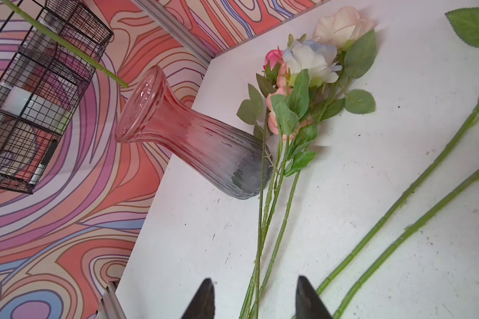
Q: Nudge the tall cream-white rose @ (344,26) a little rightward in the picture: are the pink vase and the tall cream-white rose @ (344,26) then closer together or further apart? Answer in JSON.
A: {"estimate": "further apart"}
Q: If you traced a finger across the picture starting from its left side, would it hit the tall cream-white rose @ (344,26) after the pink vase? Answer in JSON.
A: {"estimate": "yes"}
